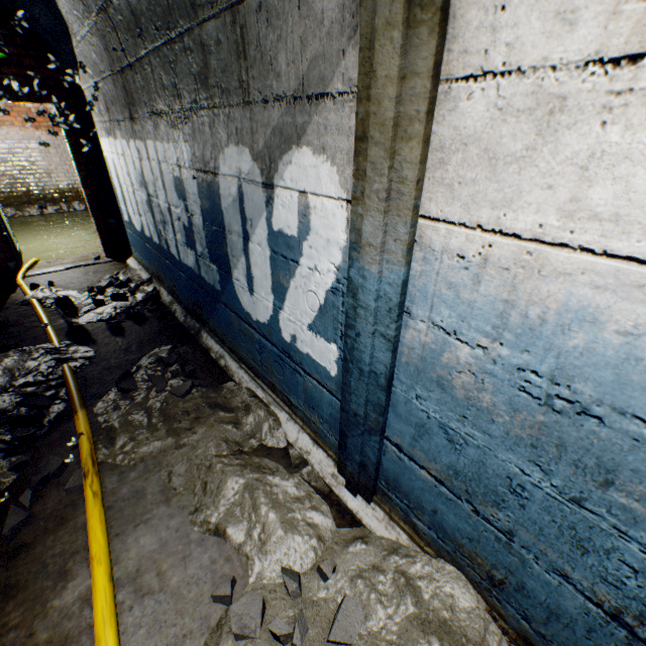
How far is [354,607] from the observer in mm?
1341

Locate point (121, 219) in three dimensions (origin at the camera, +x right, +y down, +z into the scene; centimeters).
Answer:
(-303, -156, 486)

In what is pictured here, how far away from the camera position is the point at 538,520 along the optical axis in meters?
1.01

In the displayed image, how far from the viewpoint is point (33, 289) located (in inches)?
162

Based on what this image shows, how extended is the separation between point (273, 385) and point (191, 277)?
1431mm

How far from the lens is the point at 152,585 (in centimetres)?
149

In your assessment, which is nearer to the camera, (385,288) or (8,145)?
(385,288)

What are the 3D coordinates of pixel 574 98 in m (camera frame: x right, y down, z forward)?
(0.50, -0.45, 0.64)

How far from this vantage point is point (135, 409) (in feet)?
7.69

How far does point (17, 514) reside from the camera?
1.70 m

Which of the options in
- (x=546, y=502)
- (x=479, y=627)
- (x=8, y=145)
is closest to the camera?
(x=546, y=502)

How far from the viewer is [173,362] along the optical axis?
282 centimetres

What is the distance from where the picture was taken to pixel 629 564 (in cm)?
84

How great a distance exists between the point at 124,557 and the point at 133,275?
12.7ft

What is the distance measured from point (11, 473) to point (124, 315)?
1.99 metres

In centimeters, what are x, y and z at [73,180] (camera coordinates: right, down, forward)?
(-644, -368, 832)

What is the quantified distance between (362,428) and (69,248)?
8.52m

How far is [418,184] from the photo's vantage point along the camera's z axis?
934 mm

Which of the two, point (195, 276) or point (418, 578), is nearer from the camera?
point (418, 578)

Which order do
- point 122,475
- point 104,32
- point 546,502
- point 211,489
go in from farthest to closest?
point 104,32 > point 122,475 > point 211,489 > point 546,502

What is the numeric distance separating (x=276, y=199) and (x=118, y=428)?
1851 mm

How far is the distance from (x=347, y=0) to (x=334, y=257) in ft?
2.58
